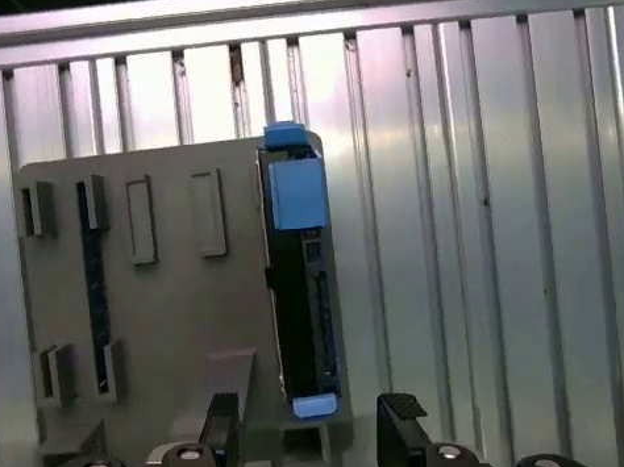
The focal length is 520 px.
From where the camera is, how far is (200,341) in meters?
0.351

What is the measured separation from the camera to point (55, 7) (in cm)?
114.8

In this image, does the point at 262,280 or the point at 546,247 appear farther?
the point at 546,247

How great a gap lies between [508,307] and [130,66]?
0.310 m

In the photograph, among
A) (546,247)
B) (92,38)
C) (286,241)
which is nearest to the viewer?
(286,241)

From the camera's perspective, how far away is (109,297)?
0.346m

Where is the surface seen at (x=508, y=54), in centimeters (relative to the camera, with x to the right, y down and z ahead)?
(13.6, -12.5, 36.6)

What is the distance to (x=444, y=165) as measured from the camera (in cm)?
36.6

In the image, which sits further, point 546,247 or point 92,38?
point 546,247

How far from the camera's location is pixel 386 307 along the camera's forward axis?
0.366 metres

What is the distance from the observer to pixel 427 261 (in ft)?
1.210

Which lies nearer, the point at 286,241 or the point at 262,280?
the point at 286,241

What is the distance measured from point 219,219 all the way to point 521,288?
213 mm

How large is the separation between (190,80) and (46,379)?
21.9cm

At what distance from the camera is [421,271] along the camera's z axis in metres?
0.367

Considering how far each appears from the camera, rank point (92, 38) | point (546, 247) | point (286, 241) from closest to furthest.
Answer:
point (286, 241) → point (92, 38) → point (546, 247)

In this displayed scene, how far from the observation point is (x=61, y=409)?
34.8 centimetres

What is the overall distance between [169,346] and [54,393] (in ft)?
0.251

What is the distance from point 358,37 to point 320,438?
26.4 centimetres

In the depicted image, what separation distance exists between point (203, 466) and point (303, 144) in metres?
0.125

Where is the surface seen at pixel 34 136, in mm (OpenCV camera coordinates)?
(-192, -68, 347)

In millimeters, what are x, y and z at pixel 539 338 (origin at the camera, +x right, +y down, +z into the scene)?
(156, 73, 374)

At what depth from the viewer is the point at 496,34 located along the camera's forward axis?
0.365 m
